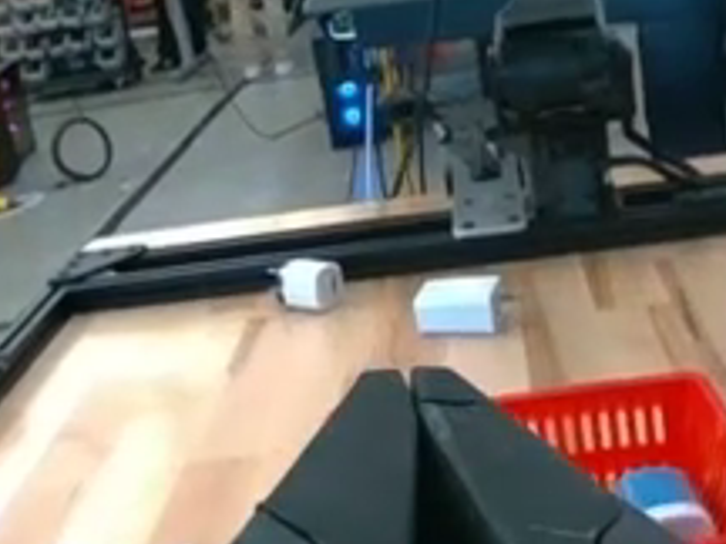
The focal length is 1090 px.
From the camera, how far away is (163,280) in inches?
30.53

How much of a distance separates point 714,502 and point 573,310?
254mm

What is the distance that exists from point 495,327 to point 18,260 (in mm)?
3211

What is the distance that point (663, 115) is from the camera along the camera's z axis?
1.05 meters

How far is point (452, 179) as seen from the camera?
31.53 inches

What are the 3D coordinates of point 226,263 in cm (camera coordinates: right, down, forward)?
(-9.9, -0.7, 78.4)

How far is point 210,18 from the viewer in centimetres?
531.6

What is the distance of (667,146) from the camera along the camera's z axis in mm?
1063

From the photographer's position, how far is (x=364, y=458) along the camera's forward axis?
8.4 cm

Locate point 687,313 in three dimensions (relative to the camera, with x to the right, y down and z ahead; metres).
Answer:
(0.182, 0.023, 0.626)

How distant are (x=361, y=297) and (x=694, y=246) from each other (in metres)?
0.22

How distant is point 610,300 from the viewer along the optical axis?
2.152 feet

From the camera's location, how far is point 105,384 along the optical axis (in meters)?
0.66

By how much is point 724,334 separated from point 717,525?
21.0 centimetres

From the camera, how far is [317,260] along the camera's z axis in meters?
0.77

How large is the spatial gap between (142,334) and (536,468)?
0.66m

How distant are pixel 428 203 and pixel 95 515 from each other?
1.313ft

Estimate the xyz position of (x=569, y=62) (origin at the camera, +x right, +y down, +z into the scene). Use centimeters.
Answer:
(12.9, -13.2, 68.6)
